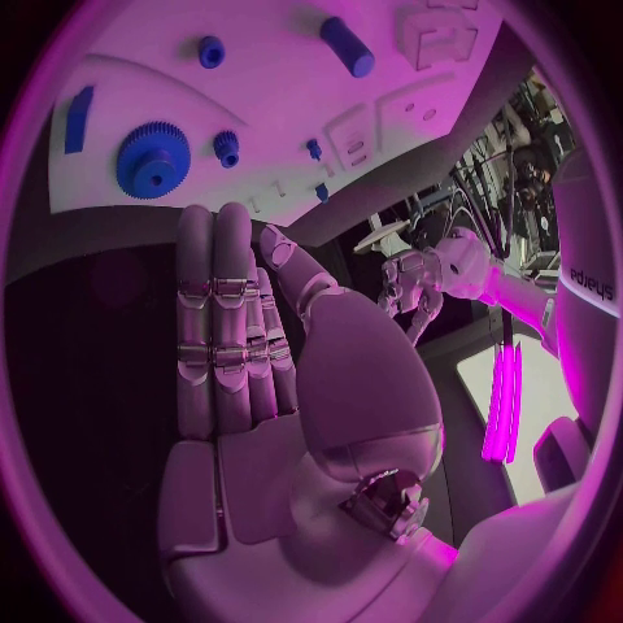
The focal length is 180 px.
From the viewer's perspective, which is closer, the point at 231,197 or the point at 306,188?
the point at 231,197

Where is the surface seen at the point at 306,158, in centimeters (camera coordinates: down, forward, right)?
(-15.8, 19.4, 0.1)

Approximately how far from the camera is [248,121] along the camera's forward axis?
10.9 centimetres

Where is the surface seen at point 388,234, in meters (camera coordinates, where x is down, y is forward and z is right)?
(-0.568, 1.448, 0.755)

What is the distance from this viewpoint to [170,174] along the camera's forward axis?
9.4cm

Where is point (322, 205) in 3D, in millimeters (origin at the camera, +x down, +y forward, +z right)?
(-191, 367, 36)

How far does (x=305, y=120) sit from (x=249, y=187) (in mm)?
98

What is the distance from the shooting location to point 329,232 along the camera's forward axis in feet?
2.028

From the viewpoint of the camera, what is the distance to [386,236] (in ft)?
4.871

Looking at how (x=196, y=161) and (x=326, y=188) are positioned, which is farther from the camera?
(x=326, y=188)

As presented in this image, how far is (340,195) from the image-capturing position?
1.150 feet

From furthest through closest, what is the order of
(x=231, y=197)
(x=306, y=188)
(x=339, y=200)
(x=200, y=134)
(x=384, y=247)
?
1. (x=384, y=247)
2. (x=339, y=200)
3. (x=306, y=188)
4. (x=231, y=197)
5. (x=200, y=134)

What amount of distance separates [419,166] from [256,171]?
0.403 m

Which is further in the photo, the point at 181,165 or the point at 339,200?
the point at 339,200

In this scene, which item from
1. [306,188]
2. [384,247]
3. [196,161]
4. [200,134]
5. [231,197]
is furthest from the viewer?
[384,247]

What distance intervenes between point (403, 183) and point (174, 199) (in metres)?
0.528

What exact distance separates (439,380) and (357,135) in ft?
8.755

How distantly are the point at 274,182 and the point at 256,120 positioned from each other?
0.325 ft

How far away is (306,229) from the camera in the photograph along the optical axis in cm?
47.4

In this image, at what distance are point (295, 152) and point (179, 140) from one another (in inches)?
5.12

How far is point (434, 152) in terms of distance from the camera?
0.270 m

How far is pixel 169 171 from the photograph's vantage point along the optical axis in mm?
91

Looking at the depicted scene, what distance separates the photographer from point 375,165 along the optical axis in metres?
0.265
